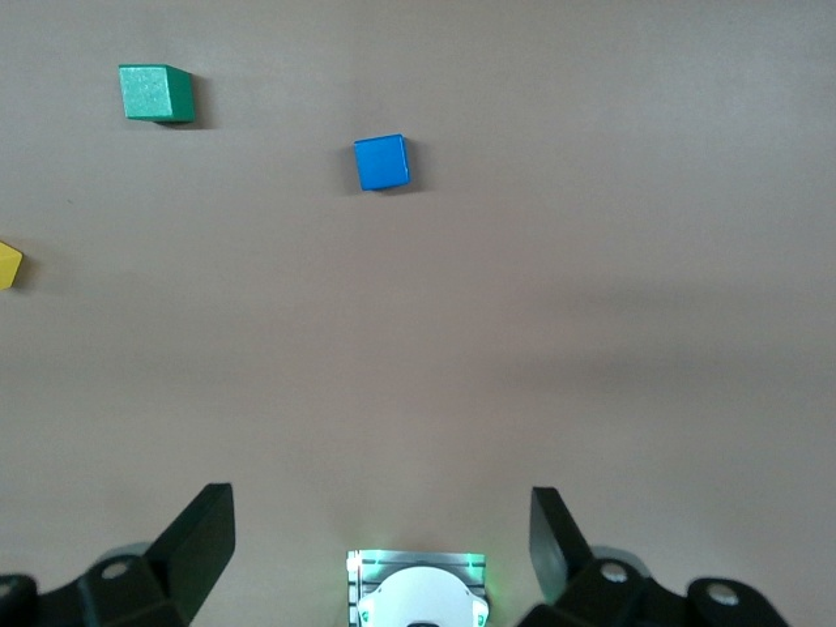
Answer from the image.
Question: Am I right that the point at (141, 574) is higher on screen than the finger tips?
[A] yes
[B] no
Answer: [B] no

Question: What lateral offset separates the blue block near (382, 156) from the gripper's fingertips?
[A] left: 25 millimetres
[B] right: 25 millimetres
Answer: [A] left: 25 millimetres

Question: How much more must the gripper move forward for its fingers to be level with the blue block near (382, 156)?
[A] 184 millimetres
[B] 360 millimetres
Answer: [B] 360 millimetres

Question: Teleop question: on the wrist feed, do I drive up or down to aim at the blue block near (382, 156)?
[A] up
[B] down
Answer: [A] up

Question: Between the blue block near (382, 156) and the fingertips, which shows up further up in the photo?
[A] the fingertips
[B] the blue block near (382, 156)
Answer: [B] the blue block near (382, 156)

